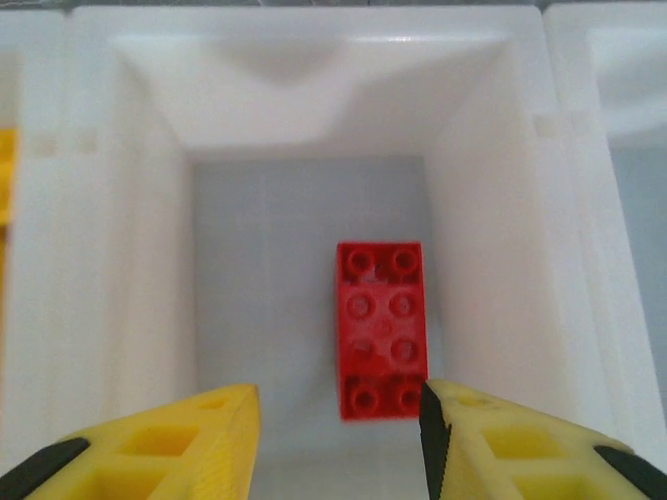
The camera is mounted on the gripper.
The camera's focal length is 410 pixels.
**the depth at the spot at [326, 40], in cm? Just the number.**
10.3

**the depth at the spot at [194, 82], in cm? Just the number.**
11.1

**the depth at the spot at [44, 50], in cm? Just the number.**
9.4

